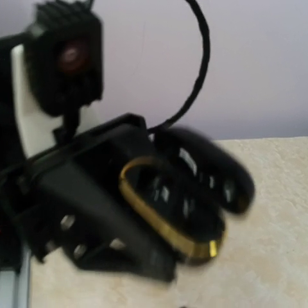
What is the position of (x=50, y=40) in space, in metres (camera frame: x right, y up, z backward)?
(-0.042, 0.047, -0.127)

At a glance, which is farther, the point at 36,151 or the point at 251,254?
the point at 251,254

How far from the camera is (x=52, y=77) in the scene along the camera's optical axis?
14.0cm

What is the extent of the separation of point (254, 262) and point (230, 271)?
4.3cm

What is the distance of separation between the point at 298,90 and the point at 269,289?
1.616 feet

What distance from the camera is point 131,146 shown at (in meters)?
0.17

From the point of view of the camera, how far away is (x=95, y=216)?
0.467ft

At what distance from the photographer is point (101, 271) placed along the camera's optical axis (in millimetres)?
171

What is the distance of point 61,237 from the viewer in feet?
0.56

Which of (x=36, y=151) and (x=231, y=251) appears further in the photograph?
(x=231, y=251)

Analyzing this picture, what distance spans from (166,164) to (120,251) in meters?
0.06

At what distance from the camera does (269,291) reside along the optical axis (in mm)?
426

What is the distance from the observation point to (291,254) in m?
0.48

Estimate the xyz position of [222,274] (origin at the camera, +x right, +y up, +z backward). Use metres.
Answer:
(0.097, -0.170, -0.443)

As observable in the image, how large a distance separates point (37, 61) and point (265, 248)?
1.501 feet

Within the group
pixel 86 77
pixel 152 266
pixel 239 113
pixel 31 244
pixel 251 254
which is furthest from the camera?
pixel 239 113

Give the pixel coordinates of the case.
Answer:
[172,205]

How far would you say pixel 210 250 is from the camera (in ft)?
0.38
